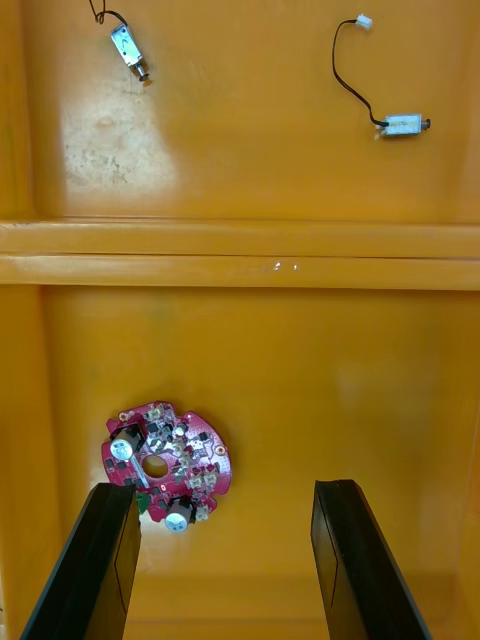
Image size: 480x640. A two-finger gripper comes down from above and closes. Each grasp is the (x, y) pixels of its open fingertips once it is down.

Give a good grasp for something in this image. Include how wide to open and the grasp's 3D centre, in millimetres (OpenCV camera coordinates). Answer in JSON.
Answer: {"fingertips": [[404, 154], [405, 99]], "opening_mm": 32, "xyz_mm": [106, -111, 237]}

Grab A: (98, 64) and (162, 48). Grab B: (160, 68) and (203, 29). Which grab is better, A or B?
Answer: A

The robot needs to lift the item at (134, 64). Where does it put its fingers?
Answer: [[107, 69], [155, 43]]

